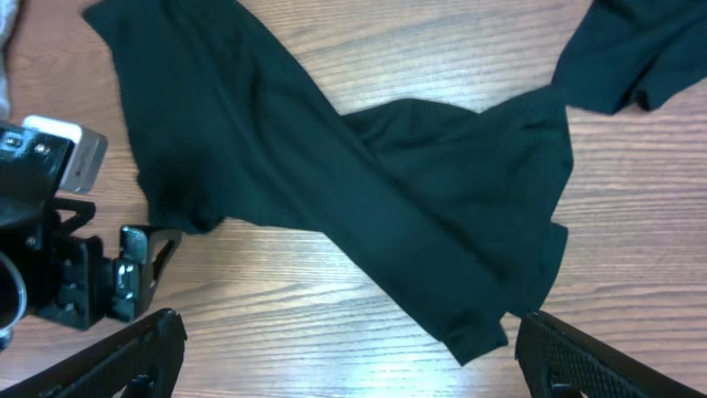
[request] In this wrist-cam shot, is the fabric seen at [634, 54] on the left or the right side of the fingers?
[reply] Right
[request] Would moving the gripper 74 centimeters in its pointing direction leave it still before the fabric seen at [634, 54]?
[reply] No
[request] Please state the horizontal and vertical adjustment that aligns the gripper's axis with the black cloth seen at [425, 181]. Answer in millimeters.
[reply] Right 77 millimeters, down 70 millimeters
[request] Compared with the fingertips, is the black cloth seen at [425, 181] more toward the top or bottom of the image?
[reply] Top
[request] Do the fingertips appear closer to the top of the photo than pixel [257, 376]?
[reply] Yes
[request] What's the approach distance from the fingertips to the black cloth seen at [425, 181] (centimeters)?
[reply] Approx. 27.7 centimeters
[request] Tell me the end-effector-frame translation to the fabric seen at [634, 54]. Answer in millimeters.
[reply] Right 272 millimeters, up 54 millimeters, forward 298 millimeters
